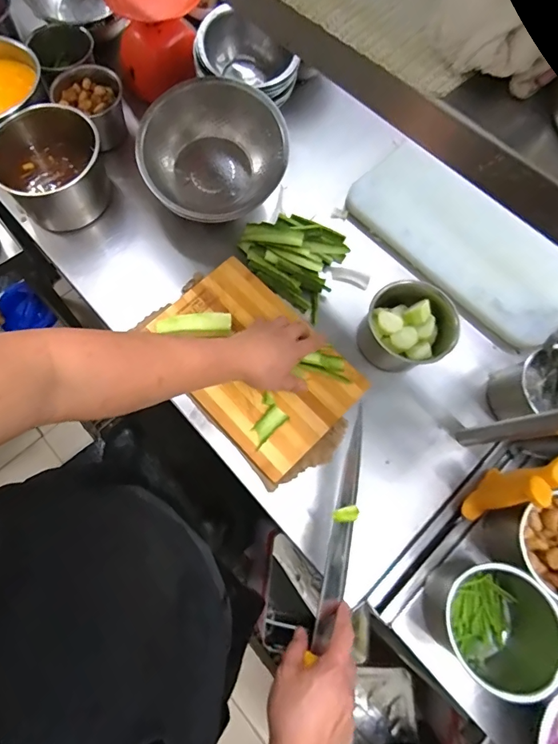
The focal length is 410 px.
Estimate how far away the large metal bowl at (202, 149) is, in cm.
66.4
